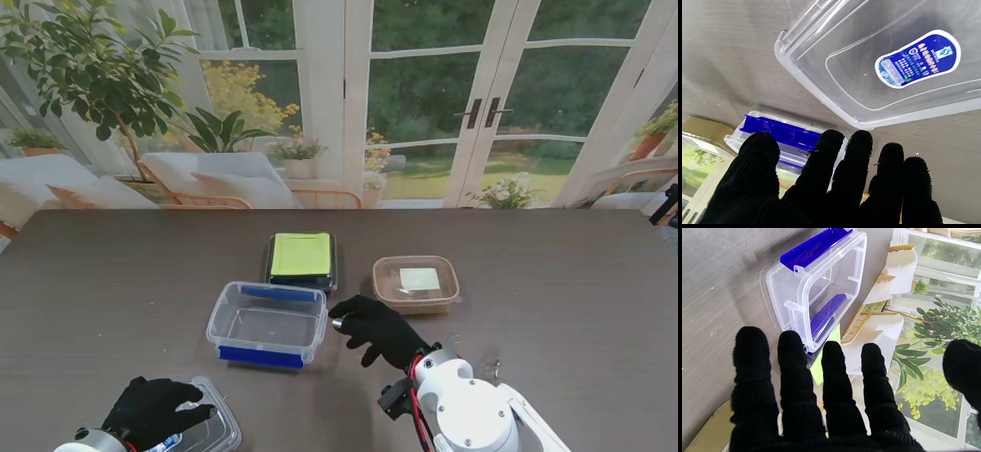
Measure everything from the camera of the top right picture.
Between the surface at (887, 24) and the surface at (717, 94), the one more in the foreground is the surface at (887, 24).
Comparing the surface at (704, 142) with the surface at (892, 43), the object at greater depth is the surface at (704, 142).
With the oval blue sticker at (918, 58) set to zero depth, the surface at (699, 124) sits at 29 cm.
